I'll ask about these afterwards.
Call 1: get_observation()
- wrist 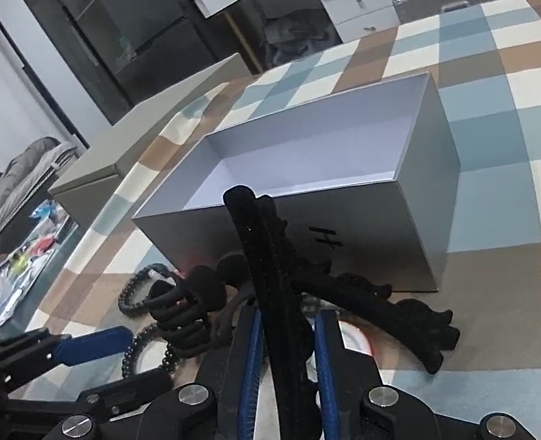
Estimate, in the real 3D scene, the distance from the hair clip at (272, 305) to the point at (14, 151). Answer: 3.538 metres
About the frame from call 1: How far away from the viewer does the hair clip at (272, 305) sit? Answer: 0.107 metres
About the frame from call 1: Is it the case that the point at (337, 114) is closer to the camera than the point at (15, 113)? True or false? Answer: true
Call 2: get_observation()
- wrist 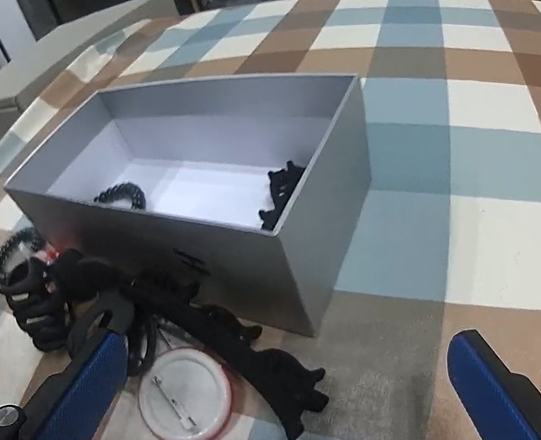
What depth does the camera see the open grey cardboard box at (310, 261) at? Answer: 0.134 metres
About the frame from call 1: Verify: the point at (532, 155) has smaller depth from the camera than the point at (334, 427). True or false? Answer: false
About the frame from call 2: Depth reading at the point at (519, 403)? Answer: 0.066 metres
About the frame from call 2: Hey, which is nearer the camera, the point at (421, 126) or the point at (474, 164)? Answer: the point at (474, 164)
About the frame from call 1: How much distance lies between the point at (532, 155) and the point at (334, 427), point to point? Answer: 0.196 metres
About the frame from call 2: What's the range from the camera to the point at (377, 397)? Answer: 0.128 metres
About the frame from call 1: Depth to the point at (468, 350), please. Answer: 0.132 metres
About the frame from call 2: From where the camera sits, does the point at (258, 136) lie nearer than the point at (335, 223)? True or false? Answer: false
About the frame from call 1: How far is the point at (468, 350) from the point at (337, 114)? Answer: 0.160 metres
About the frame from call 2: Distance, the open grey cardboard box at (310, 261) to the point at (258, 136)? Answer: 0.105 metres
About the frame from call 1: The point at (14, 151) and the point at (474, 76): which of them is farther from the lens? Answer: the point at (14, 151)
